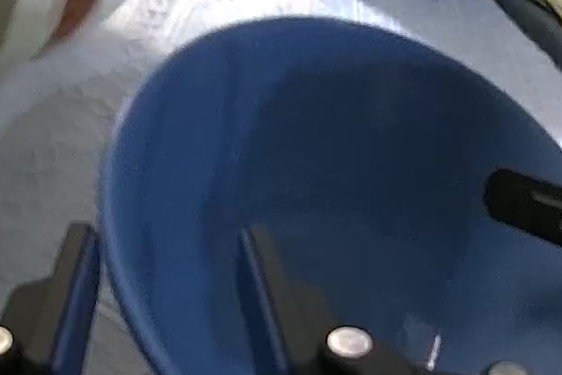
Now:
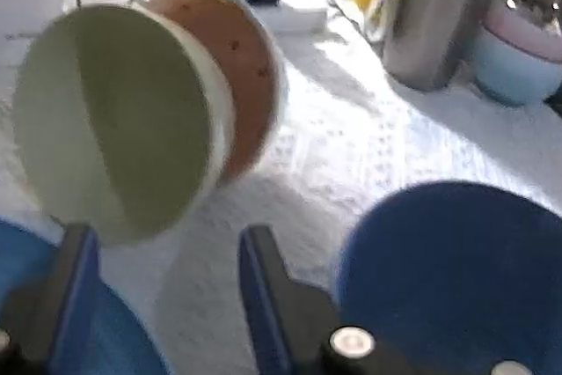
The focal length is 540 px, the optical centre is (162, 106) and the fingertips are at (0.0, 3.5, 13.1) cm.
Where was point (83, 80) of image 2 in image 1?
out of view
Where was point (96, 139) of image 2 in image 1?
out of view
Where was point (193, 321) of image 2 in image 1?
[20, 191]
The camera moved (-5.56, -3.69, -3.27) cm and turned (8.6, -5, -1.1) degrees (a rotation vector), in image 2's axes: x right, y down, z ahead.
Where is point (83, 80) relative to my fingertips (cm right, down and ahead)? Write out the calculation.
Match in image 1: out of view, so can't triangulate
Depth by eye: about 30.7 cm
Right of the camera = (x - centre x) * depth / focal length = (83 - 162) * 30.7 / 540 = -4.5 cm
Down from the camera = (y - centre y) * depth / focal length = (80 - 106) * 30.7 / 540 = -1.5 cm
Offset = (right, down, depth) - fingertips = (-4.5, -1.5, 30.7) - (0.0, 3.5, 13.1) = (-4.5, -5.0, 17.6) cm
Is that point where the fingertips would close? no
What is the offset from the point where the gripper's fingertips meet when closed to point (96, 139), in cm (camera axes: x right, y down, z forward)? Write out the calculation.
Match in image 1: out of view, so can't triangulate
Depth by eye: about 31.9 cm
Right of the camera = (x - centre x) * depth / focal length = (96 - 162) * 31.9 / 540 = -3.9 cm
Down from the camera = (y - centre y) * depth / focal length = (139 - 106) * 31.9 / 540 = 1.9 cm
Offset = (right, down, depth) - fingertips = (-3.9, 1.9, 31.9) - (0.0, 3.5, 13.1) = (-3.9, -1.6, 18.8) cm
Is that point where the fingertips would close? no
